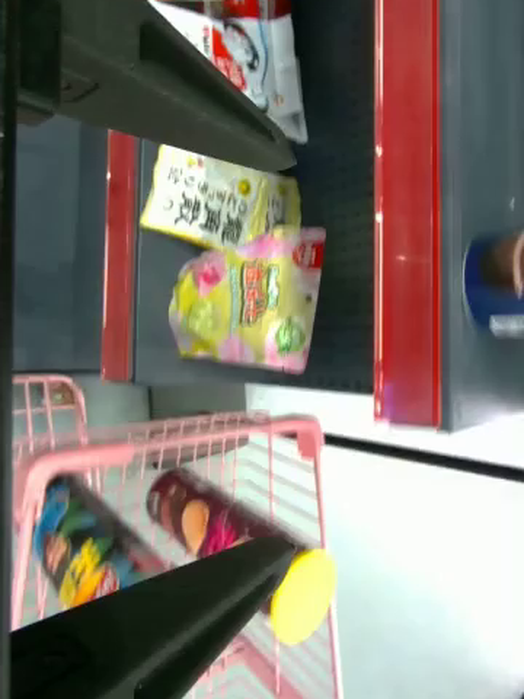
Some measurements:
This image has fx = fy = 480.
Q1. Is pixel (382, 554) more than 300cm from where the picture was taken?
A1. no

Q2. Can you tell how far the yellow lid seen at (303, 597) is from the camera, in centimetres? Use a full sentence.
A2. From the viewpoint of this photo, the yellow lid seen at (303, 597) is 38.7cm away.

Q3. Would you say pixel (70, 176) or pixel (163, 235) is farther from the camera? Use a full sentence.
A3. For pixel (70, 176) versus pixel (163, 235), the deeper object is pixel (70, 176).

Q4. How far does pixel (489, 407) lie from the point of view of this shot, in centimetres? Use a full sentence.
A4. From the look of it, pixel (489, 407) is 33.1cm from the camera.

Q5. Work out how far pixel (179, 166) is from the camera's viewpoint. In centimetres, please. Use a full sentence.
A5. The camera is separated from pixel (179, 166) by 61.8cm.

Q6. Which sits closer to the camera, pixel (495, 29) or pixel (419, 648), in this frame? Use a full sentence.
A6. Of the two, pixel (495, 29) and pixel (419, 648), the one nearest the camera is pixel (495, 29).

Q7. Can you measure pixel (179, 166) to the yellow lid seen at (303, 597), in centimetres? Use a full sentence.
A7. The Euclidean distance from pixel (179, 166) to the yellow lid seen at (303, 597) measures 51.3cm.

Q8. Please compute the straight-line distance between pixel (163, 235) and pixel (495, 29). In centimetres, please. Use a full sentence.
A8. distance from pixel (163, 235) to pixel (495, 29) is roughly 43.1cm

